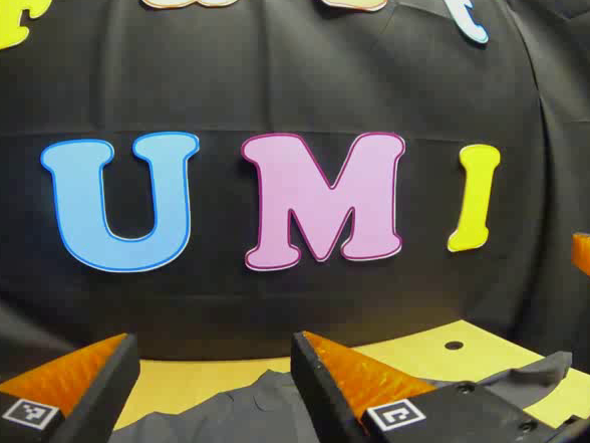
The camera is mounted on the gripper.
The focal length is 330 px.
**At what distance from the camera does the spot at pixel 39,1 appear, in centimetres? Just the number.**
41.8

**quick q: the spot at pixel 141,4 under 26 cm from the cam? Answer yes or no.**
no

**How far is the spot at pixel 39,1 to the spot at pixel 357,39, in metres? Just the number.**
0.813

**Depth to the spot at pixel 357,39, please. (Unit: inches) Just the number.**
24.9

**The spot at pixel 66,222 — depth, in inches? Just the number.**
21.5

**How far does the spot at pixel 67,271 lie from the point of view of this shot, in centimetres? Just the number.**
56.7

